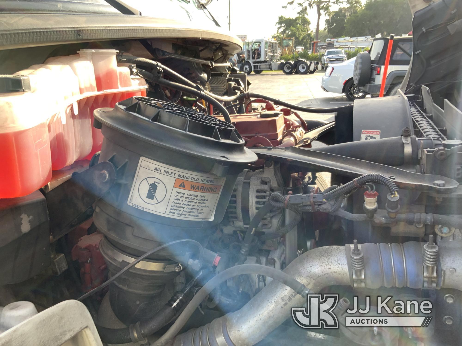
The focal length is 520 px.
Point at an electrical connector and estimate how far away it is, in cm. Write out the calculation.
Location: (306, 199)
Edges: (288, 199), (323, 198)
Size in pixels = sqrt((323 - 288)**2 + (199 - 198)**2) = 35 px
Actual size ~ 8.6 cm
Distance from the camera = focal length * actual size / size in pixels = 520 * 8.6 / 35 = 127.8 cm
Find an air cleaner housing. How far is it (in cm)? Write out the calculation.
Location: (165, 172)
Edges: (123, 250), (197, 111)
Size in pixels = sqrt((197 - 123)**2 + (250 - 111)**2) = 157 px
Actual size ~ 38.1 cm
Distance from the camera = focal length * actual size / size in pixels = 520 * 38.1 / 157 = 126.2 cm
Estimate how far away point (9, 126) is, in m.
1.108
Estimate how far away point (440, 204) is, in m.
1.264
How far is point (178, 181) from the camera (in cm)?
124.9
